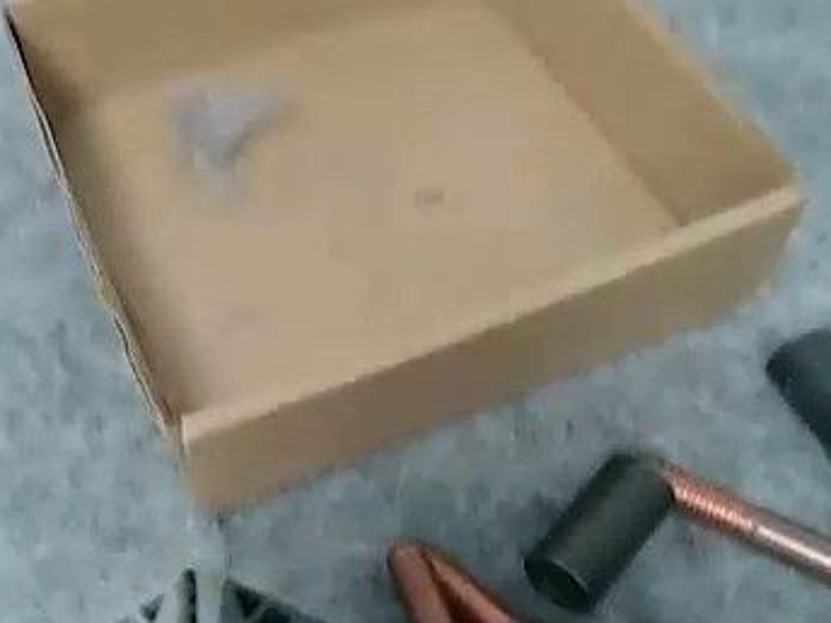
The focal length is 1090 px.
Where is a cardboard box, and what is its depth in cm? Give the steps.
Location: (501, 189)
Edges: (93, 262), (672, 38)
Span in pixels = sqrt((672 - 93)^2 + (262 - 38)^2) = 621 px
True span ≈ 15.1 cm
Distance = focal length * true span / span in pixels = 1090 * 15.1 / 621 = 26.5 cm
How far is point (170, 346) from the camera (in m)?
0.26
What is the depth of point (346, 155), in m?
0.29
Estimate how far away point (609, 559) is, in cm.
22.3
